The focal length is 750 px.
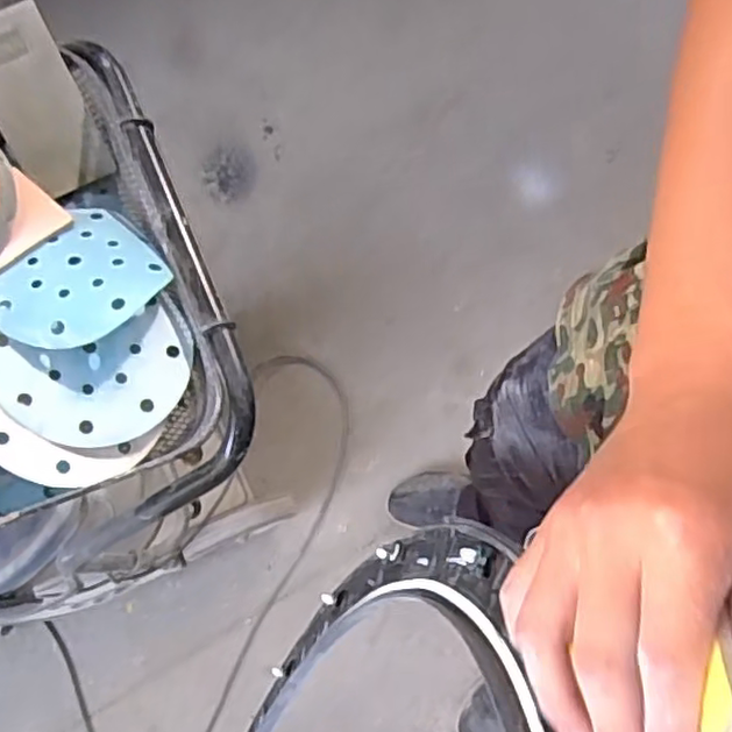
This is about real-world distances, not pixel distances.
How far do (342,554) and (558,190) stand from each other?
78.7cm

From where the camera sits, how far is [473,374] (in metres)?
1.388

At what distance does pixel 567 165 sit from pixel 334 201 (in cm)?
44.3

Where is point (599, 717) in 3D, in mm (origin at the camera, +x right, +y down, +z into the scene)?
(78, 118, 244)

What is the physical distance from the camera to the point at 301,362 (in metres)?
1.350

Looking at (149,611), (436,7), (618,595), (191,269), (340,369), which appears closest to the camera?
(618,595)

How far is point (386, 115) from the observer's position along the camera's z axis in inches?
60.33

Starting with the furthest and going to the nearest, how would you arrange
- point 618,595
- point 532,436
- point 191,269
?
point 532,436, point 191,269, point 618,595

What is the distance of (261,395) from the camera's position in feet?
4.311

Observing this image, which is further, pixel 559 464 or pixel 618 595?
pixel 559 464

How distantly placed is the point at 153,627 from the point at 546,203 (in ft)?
3.430

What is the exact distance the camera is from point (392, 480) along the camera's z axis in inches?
51.29

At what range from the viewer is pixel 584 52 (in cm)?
156.4

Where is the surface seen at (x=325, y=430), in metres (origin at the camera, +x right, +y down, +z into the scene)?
(-0.073, 0.115, 1.323)

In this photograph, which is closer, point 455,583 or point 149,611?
point 455,583

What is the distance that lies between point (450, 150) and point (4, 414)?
45.50 inches

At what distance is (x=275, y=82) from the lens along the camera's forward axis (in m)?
1.548

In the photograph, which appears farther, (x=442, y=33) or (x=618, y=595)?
(x=442, y=33)

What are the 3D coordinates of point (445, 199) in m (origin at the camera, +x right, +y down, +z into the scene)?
(0.148, -0.310, 1.468)

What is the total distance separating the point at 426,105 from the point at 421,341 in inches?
19.22

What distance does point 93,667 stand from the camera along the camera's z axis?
3.927 feet

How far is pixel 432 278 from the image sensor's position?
1.425 m

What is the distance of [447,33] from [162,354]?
4.751ft
